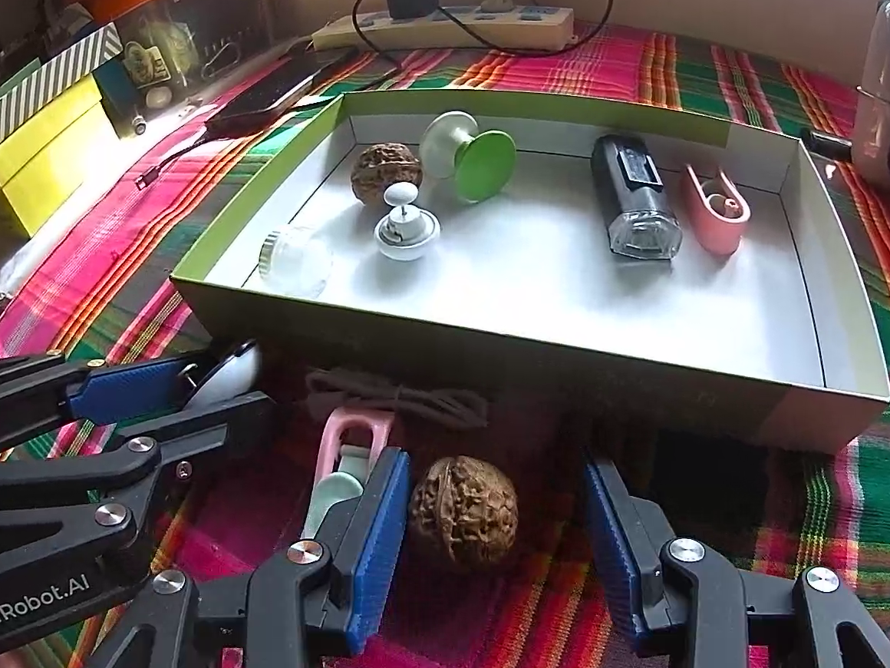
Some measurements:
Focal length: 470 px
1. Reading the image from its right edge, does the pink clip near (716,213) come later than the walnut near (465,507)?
no
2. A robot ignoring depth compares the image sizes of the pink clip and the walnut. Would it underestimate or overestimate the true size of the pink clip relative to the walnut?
underestimate
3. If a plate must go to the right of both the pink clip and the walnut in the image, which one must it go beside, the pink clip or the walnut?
the pink clip
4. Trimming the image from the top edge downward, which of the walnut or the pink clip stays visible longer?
the walnut
